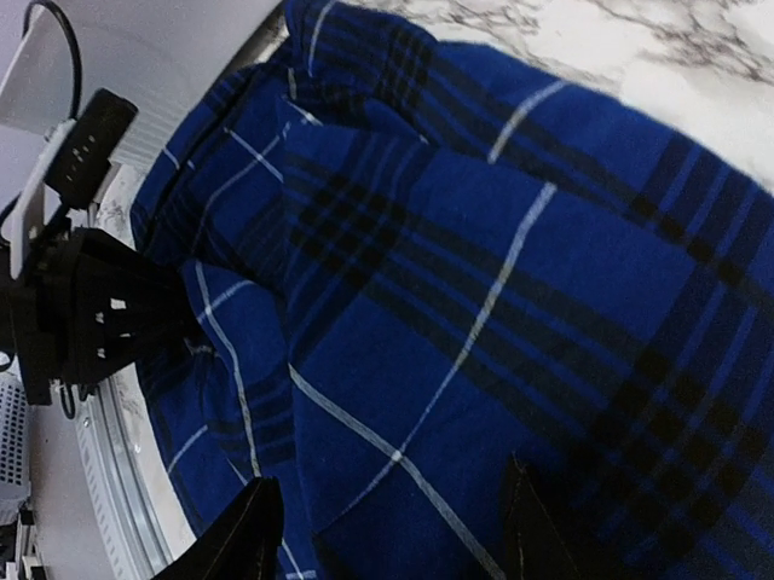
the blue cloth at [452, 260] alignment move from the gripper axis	0.022 m right / 0.040 m up
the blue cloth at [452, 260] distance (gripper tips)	0.070 m
